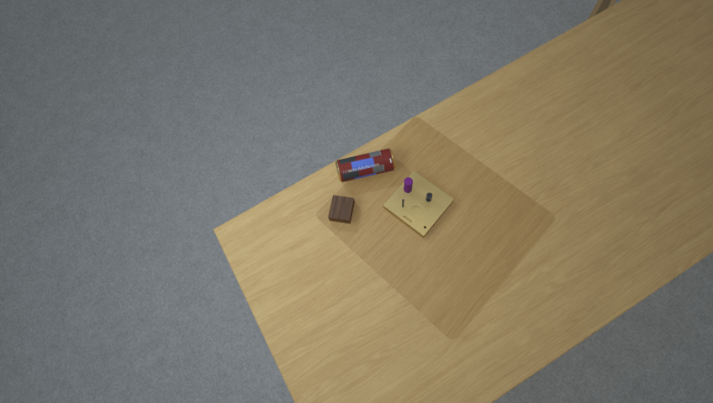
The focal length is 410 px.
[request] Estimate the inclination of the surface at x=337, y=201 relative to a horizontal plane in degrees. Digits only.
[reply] 0
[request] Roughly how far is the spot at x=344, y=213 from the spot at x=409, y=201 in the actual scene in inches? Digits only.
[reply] 5.9
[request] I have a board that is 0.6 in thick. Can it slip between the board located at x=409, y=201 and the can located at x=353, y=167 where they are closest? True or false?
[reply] True
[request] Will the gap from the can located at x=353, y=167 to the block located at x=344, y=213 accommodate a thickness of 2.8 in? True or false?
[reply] False
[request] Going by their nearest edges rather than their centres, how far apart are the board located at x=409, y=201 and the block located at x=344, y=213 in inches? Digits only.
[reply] 2.6
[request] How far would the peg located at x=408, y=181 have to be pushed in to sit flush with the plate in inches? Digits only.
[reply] 1.7
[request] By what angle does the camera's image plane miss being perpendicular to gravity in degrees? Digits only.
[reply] 22
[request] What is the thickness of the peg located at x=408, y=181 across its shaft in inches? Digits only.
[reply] 0.8
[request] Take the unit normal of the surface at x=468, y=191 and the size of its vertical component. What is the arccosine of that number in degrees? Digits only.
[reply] 0
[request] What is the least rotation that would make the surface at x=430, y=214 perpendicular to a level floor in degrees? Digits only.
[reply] 90
